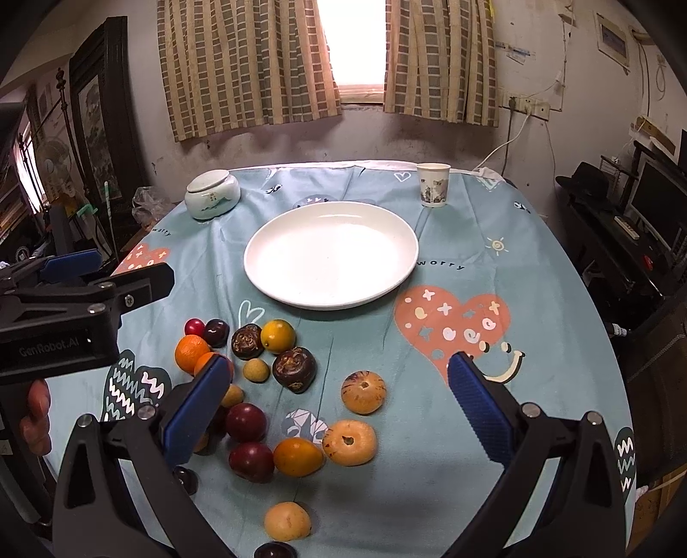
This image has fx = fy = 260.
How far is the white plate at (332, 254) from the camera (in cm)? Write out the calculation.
Physical span: about 24.6 cm
Edges: (244, 258), (418, 253)
Span in pixels = sqrt((418 - 244)^2 + (258 - 253)^2) = 174 px
Distance from the camera = focal length * physical span / span in pixels = 260 * 24.6 / 174 = 36.8 cm
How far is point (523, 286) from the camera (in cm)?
31.5
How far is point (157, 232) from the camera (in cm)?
50.5
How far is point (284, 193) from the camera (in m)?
0.578
